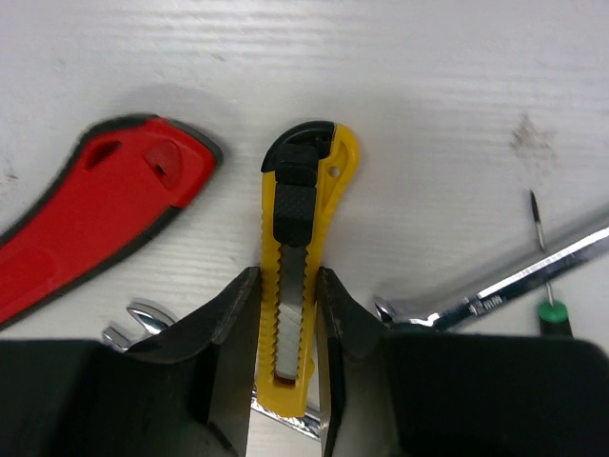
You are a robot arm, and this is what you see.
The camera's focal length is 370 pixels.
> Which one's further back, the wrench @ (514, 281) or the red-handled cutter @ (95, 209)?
The wrench
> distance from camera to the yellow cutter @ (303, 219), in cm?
12.5 cm
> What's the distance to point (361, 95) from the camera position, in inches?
4.9 in
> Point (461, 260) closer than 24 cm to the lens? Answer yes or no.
Yes
